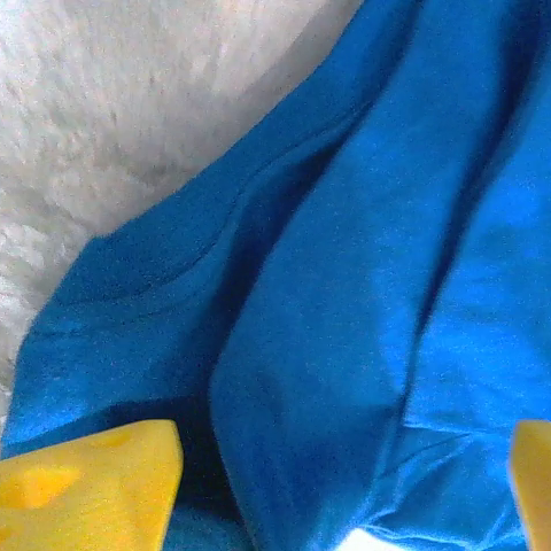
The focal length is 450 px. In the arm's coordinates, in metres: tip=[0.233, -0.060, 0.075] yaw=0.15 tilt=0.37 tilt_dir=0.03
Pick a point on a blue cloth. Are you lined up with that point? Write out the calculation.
Blue cloth: at (442, 251)
Going straight down, the gripper lands at: (288, 333)
Gap right in the image ≈ 0.055 m
Gap up in the image ≈ 0.012 m
Image right, in the arm's axes = (cos(yaw), sin(yaw)) = (cos(0.15), sin(0.15)) = (0.989, 0.149)
Image up, in the arm's axes = (-sin(yaw), cos(yaw)) = (-0.149, 0.989)
Move = gap right * image right + gap up * image up = 0.055 * (0.989, 0.149) + 0.012 * (-0.149, 0.989) = (0.053, 0.020) m
Goal = tip + move = (0.233, -0.060) + (0.053, 0.020) = (0.286, -0.040) m
Length of the move = sqrt(0.053^2 + 0.020^2) = 0.057 m
Lined up (within 0.02 m)? 0.057 >= 0.02, so no
